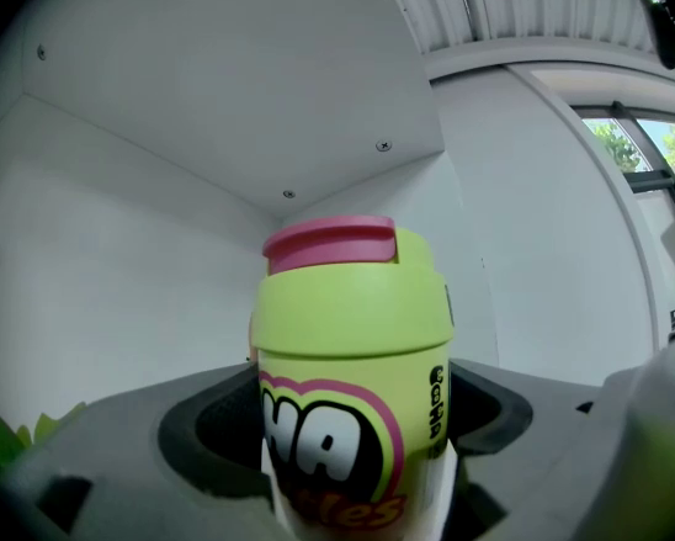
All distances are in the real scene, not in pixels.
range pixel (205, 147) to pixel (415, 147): 20.6 centimeters
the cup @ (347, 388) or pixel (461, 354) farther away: pixel (461, 354)
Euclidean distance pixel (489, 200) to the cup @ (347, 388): 63.3 centimeters
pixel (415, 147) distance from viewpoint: 15.2 centimeters
